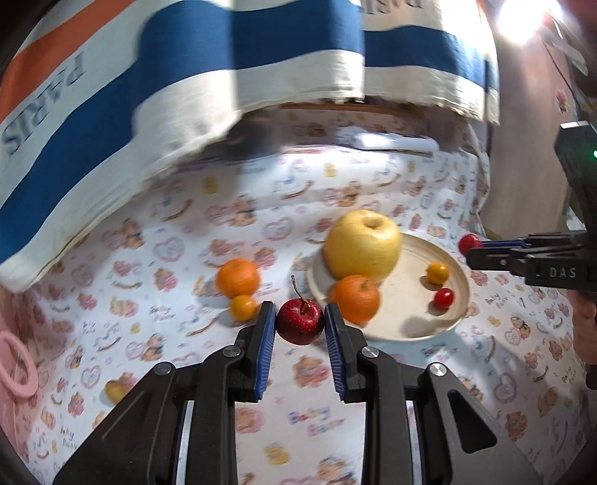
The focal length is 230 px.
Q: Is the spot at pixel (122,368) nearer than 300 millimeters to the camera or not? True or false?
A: True.
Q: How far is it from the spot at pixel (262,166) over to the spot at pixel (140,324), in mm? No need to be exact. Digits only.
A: 239
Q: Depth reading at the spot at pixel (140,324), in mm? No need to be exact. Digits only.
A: 223
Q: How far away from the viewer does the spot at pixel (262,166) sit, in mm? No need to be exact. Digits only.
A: 230
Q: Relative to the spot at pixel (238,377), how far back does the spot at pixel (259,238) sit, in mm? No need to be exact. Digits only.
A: 200
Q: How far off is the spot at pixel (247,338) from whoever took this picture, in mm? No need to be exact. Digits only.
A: 87
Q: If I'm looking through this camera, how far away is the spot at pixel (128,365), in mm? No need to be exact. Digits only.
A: 171
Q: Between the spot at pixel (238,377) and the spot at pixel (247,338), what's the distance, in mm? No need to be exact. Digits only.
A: 20
